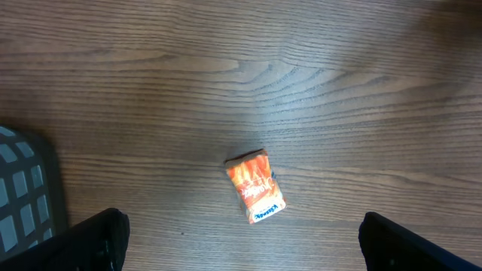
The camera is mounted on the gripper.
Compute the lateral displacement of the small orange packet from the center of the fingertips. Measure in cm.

right by 0.8 cm

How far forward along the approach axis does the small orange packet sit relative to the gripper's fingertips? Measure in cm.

16.0 cm

